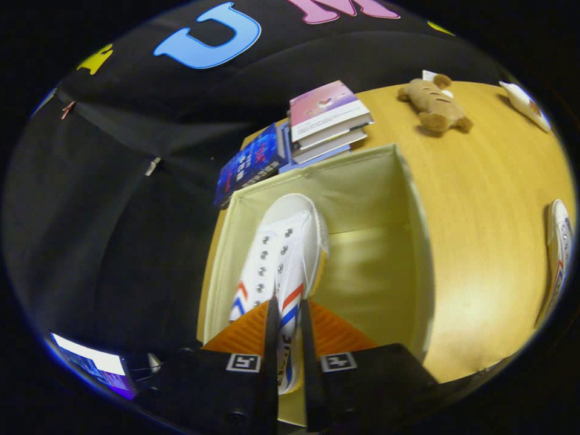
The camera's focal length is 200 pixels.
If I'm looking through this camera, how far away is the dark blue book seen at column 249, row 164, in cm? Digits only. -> 46.7
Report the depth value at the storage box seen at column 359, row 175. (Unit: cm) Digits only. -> 17.4
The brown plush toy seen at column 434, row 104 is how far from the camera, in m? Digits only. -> 0.237
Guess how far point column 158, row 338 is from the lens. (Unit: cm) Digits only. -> 56.4
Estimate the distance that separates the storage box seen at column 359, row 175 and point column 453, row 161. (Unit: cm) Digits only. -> 23.2
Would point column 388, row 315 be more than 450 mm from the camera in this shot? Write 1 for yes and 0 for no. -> 0
